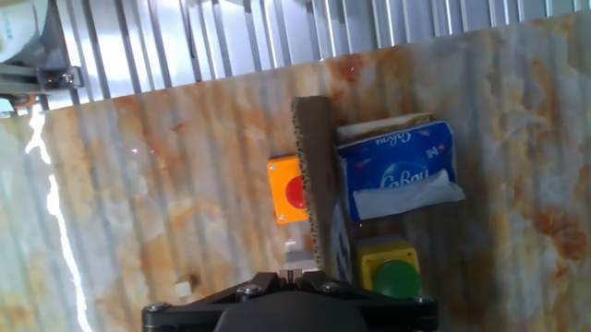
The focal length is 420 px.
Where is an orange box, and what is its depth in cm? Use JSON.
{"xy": [290, 211], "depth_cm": 51.4}
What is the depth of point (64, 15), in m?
0.53
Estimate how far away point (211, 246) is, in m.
0.58
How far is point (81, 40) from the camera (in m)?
0.53
